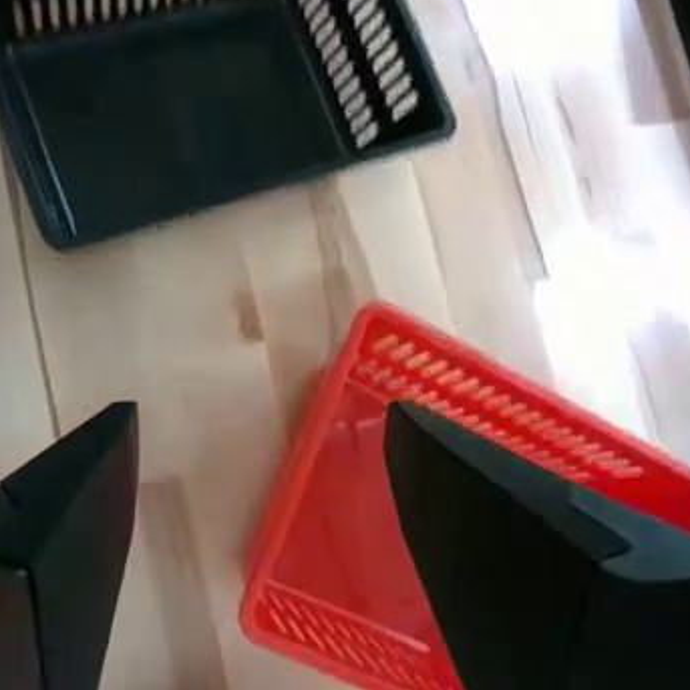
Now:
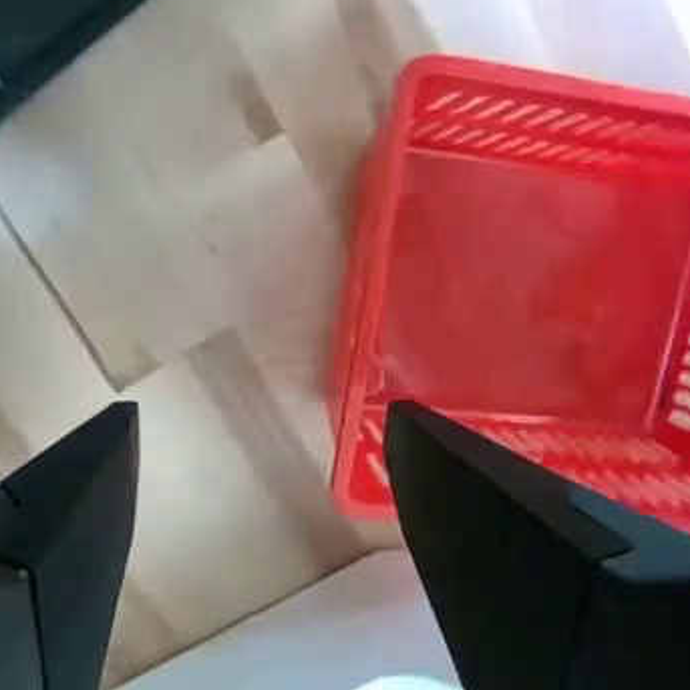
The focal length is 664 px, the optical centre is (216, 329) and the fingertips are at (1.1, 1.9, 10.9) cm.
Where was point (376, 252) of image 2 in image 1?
[306, 456]
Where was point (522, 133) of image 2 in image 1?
[433, 388]
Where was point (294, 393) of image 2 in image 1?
[216, 551]
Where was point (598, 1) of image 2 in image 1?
[495, 322]
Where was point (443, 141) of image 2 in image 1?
[375, 381]
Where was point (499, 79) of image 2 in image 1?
[427, 335]
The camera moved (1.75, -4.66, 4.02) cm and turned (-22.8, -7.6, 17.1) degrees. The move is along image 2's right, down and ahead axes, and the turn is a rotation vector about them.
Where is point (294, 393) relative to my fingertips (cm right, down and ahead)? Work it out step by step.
Match in image 1: (216, 551)
Lens distortion: small
Corrected for the turn = (216, 551) rotated by (22.8, 7.6, -17.1) degrees = (327, 261)
Shift in y = 261 − 393 = -132 px
Pixels from centre = 261 − 329 = -68 px
Depth = (focal length × move down − pixels from centre × move ahead) ÷ shift = (664 × (-4.66) − (-68) × 4.02) ÷ (-132) = (-3094.24 − (-273.36)) ÷ (-132) = -2820.88 ÷ (-132) = 21.4 cm
Right of the camera = (x − centre x) × depth ÷ focal length = (294 − 216) × 21.4 ÷ 664 = 2.5 cm
Down from the camera = (y − centre y) × depth ÷ focal length = (393 − 329) × 21.4 ÷ 664 = 2.1 cm
Offset = (right, down, depth) − fingertips = (2.5, 2.1, 21.4) − (1.1, 1.9, 10.9) = (1.4, 0.2, 10.5) cm
Is that point where the fingertips would close? no
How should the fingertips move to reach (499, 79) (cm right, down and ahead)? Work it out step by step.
Match in image 1: (427, 335)
Lens distortion: small
Corrected for the turn = (427, 335) rotated by (22.8, 7.6, -17.1) degrees = (504, -38)
Shift in y = -38 − 79 = -117 px
Pixels from centre = -38 − 329 = -367 px
Depth = (focal length × move down − pixels from centre × move ahead) ÷ shift = (664 × (-4.66) − (-367) × 4.02) ÷ (-117) = (-3094.24 − (-1475.34)) ÷ (-117) = -1618.9 ÷ (-117) = 13.8 cm
Right of the camera ≈ 6.0 cm
Down from the camera ≈ -5.3 cm
Offset = (right, down, depth) − fingertips = (6.0, -5.3, 13.8) − (1.1, 1.9, 10.9) = (4.9, -7.2, 2.9) cm
Is that point where the fingertips would close? no
